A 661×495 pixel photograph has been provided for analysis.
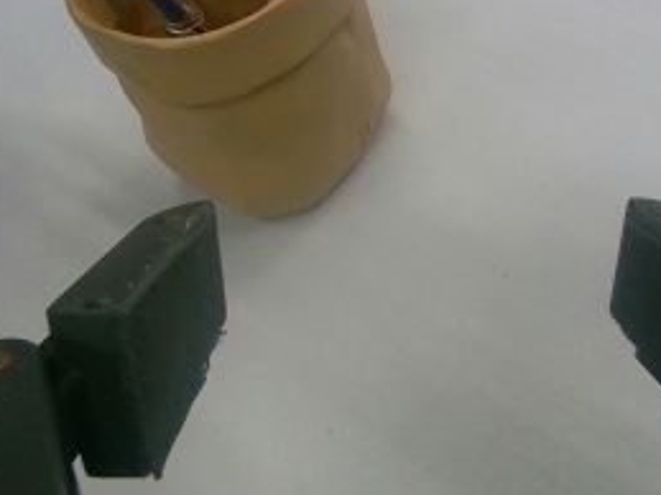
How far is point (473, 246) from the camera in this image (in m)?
0.175

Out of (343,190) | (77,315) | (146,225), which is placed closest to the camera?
(77,315)

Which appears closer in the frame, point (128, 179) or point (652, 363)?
point (652, 363)

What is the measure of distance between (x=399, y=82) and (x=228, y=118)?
0.094 metres

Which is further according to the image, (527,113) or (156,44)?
(527,113)

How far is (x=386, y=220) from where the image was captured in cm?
18.6

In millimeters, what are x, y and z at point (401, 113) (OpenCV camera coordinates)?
(28, -51, 211)

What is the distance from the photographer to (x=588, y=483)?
134 millimetres

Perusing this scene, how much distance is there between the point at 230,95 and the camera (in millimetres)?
143

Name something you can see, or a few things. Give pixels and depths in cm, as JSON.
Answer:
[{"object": "tan rolled-rim pouch", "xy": [248, 95], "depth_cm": 14.6}]

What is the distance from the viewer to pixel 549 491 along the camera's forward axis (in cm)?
13.5

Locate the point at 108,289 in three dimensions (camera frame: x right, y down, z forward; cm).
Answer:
(-2.8, 0.5, 7.4)

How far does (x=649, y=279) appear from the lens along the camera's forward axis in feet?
0.279

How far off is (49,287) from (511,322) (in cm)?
15.1

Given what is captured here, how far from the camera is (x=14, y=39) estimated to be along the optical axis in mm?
275

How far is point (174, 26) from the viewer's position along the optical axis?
16.2 centimetres

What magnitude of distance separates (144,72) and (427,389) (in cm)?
11.1

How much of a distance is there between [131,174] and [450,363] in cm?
13.8
